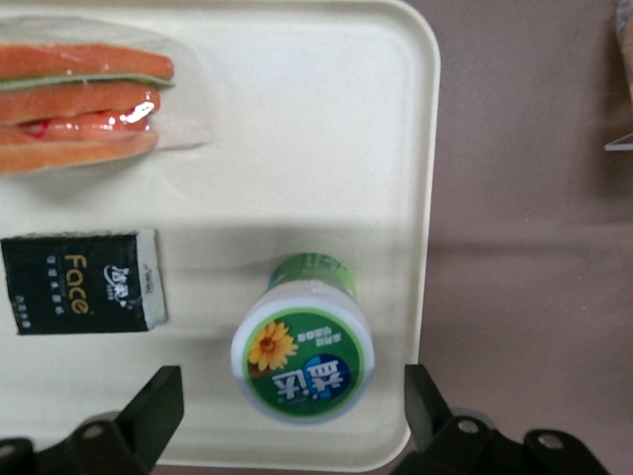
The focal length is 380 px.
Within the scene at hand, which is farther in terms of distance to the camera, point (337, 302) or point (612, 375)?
point (612, 375)

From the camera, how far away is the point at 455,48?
0.657 ft

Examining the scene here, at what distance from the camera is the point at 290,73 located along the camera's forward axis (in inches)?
7.96

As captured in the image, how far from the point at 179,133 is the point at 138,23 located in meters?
0.059

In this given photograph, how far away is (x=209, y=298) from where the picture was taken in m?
0.225

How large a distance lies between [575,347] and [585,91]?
0.147m

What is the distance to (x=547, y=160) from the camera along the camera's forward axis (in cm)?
20.8

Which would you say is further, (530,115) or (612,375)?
(612,375)

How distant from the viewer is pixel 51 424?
0.791 ft

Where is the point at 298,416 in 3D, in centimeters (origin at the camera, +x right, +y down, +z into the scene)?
(-0.9, 6.8, 14.5)

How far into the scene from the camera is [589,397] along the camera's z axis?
0.763 ft

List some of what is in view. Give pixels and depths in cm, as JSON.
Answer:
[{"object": "cream tray", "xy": [326, 119], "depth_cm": 20.6}, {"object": "green gum", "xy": [302, 357], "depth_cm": 14.1}]

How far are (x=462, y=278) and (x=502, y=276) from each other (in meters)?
0.024

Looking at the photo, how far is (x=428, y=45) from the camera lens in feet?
0.641

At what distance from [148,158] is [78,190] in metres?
0.046

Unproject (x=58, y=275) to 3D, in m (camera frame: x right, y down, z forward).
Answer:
(-0.134, 0.019, 0.193)

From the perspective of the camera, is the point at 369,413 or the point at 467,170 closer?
the point at 467,170

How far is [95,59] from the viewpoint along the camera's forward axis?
157 millimetres
